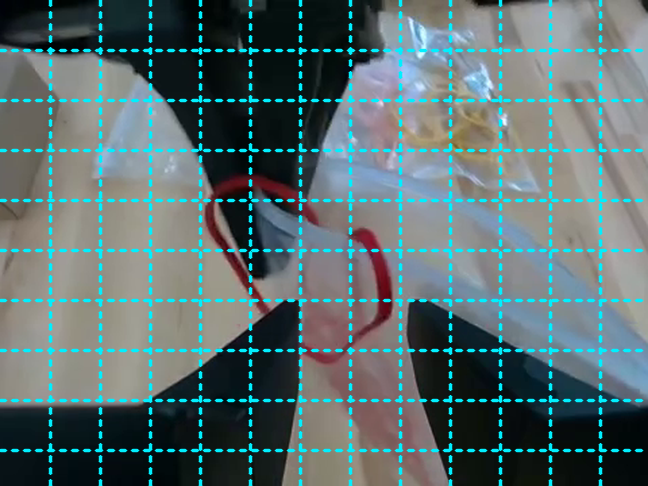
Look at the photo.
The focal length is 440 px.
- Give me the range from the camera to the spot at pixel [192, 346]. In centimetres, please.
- 26.0 centimeters
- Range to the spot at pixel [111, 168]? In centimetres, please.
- 31.3 centimeters
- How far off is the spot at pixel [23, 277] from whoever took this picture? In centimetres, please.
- 27.7 centimeters
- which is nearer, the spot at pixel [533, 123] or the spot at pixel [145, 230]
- The spot at pixel [145, 230]
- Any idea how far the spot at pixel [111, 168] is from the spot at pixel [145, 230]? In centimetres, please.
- 5.9 centimeters
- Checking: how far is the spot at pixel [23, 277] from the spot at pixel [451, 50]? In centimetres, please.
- 36.5 centimeters
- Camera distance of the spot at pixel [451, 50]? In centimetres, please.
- 37.0 centimeters
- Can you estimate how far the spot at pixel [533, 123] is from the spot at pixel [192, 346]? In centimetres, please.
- 29.8 centimeters
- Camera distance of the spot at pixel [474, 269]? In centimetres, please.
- 28.5 centimeters
